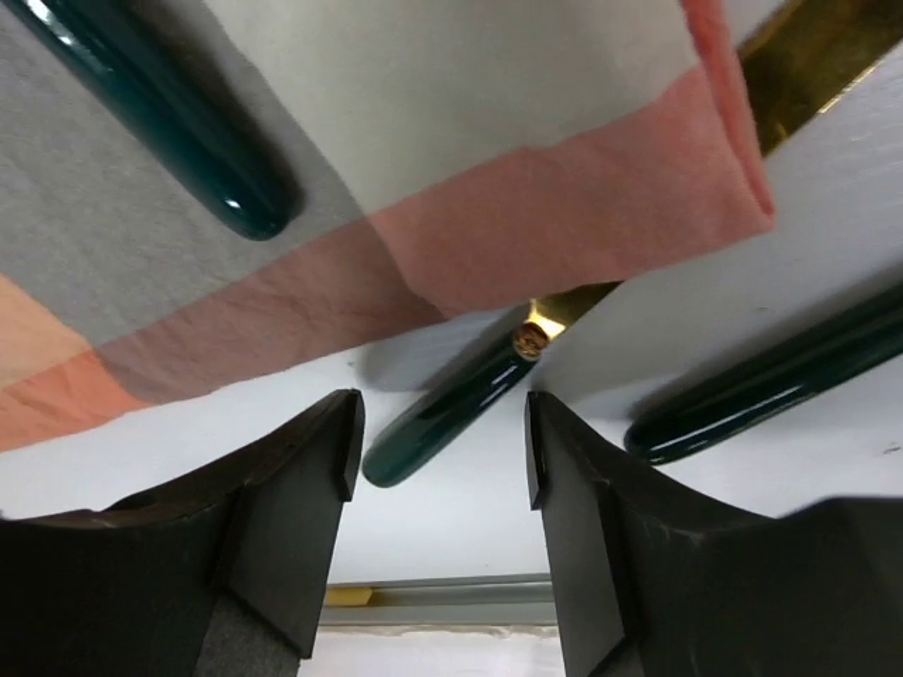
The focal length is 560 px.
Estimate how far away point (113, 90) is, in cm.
9.1
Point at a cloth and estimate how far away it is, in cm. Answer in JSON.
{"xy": [497, 154], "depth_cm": 9.3}
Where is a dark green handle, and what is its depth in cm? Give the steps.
Pixel: (864, 337)
Endpoints: (759, 355), (784, 407)
Apparent size = √((784 - 759)² + (407 - 355)²) = 58 px
True size ≈ 1.2 cm
Depth = focal length × true size / apparent size = 560 × 1.2 / 58 = 11.6 cm
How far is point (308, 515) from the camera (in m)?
0.105
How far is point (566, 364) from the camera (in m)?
0.135
